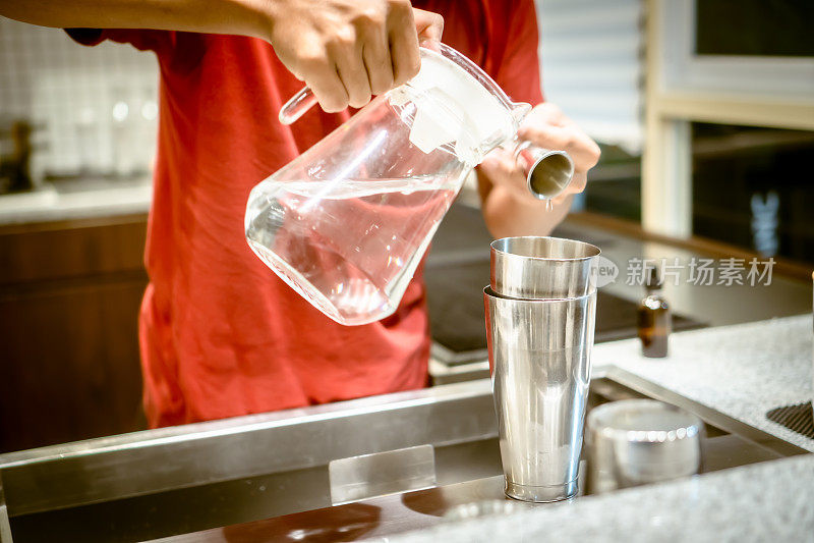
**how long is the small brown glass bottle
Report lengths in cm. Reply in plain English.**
In the real world, the longest dimension of the small brown glass bottle is about 9 centimeters.

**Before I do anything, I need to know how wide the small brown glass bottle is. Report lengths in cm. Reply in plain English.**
Measured across, the small brown glass bottle comes to 4 centimeters.

